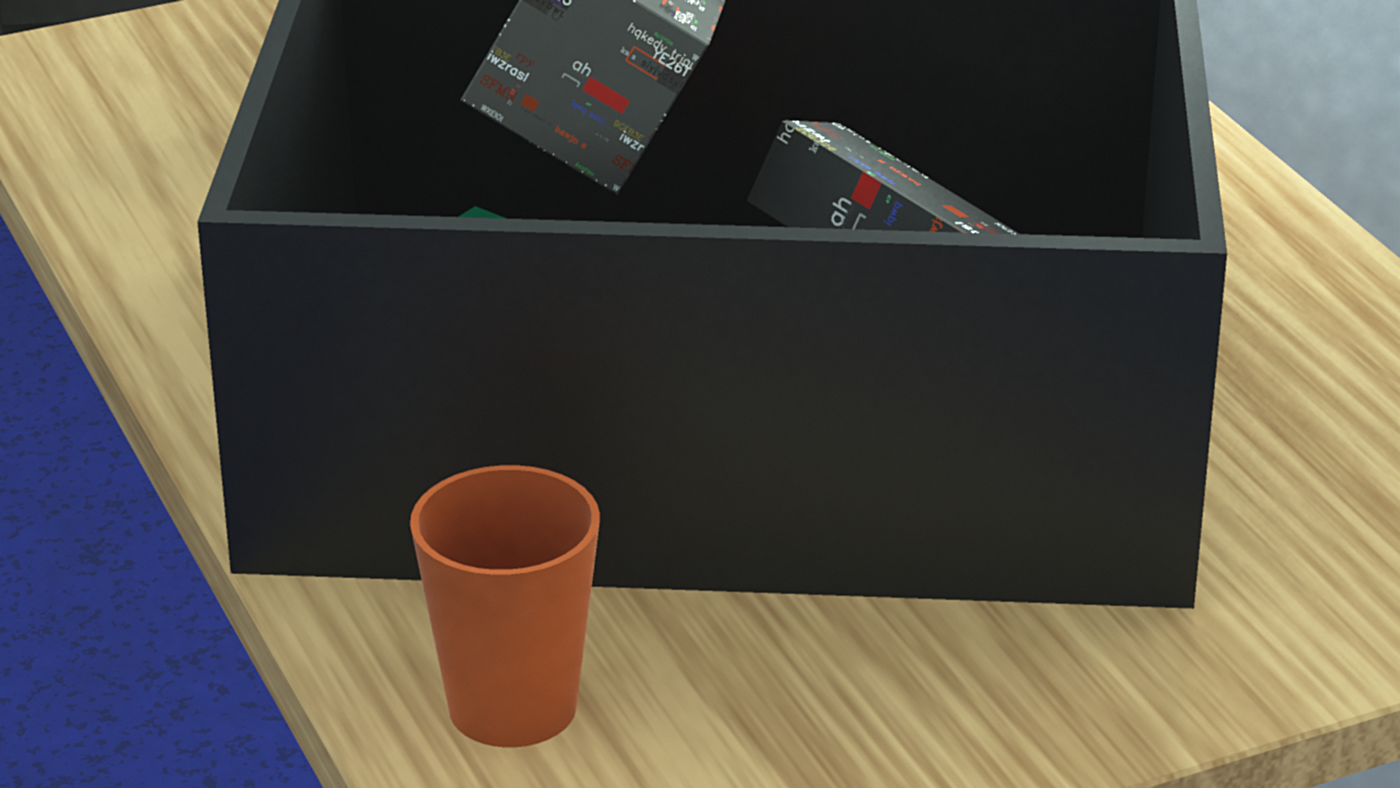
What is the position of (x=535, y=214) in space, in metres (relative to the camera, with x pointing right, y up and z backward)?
(-0.080, 0.087, -1.682)

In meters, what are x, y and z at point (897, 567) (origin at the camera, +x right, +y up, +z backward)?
(0.081, -0.071, -1.426)

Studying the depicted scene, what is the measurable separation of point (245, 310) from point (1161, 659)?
0.393 m

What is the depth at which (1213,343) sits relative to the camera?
1357mm

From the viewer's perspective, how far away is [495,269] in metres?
1.360

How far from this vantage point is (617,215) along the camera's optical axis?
1.680m

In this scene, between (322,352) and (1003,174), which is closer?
(322,352)

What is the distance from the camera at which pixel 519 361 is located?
1382 mm

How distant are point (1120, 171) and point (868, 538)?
312 millimetres

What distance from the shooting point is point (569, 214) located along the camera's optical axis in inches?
66.18

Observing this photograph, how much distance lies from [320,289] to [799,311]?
0.189 metres

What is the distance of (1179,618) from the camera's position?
142.2cm

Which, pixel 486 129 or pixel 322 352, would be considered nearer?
pixel 322 352

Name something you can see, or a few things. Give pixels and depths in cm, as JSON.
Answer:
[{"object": "cup", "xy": [508, 615], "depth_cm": 130.8}]

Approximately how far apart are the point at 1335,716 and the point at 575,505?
0.311 meters

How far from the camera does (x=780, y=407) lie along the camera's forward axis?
138.6 centimetres

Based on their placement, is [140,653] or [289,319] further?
[140,653]

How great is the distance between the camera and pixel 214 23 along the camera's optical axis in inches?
73.62
